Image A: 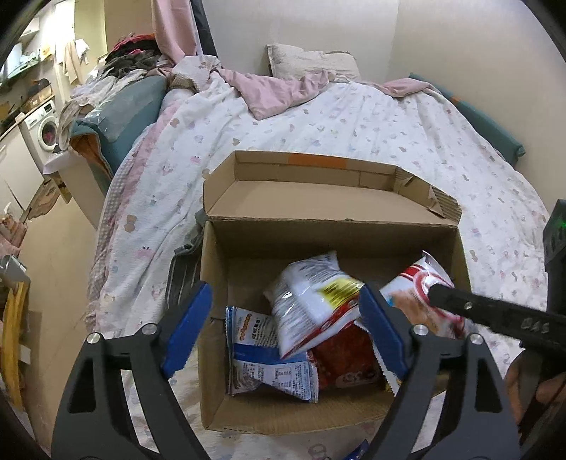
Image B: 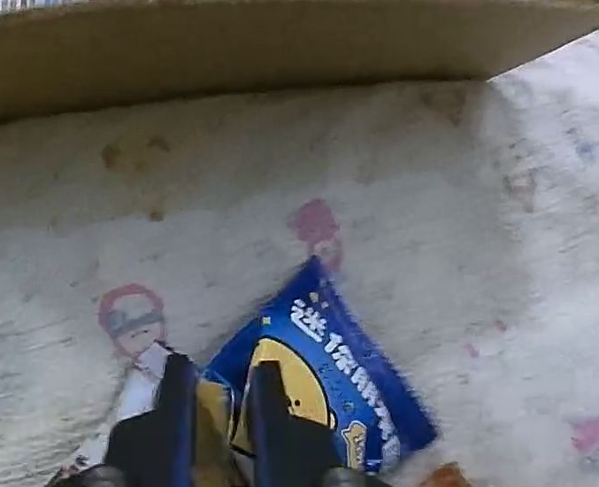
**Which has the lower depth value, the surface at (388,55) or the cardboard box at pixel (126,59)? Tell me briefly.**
The cardboard box at pixel (126,59) is closer to the camera.

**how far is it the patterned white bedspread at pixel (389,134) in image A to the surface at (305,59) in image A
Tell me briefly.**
Just about 0.949 m.

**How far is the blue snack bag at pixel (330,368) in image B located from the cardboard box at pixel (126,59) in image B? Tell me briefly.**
Approximately 0.101 m.

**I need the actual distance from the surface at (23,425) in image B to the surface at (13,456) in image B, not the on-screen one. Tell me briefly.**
Somewhere around 0.011 m.

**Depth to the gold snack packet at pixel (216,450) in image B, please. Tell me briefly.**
Estimated at 0.120 m.

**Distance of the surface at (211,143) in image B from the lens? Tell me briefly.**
The surface at (211,143) in image B sits about 0.186 m away.

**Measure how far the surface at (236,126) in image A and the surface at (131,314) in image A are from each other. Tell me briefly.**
Looks like 0.500 m.

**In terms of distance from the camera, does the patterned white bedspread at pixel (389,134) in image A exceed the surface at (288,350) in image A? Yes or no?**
yes

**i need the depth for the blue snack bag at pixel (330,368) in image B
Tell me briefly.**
Somewhere near 0.147 m.

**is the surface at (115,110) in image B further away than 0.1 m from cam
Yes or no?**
yes

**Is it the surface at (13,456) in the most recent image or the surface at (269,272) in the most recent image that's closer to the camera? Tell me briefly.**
I'd say the surface at (13,456) in the most recent image.

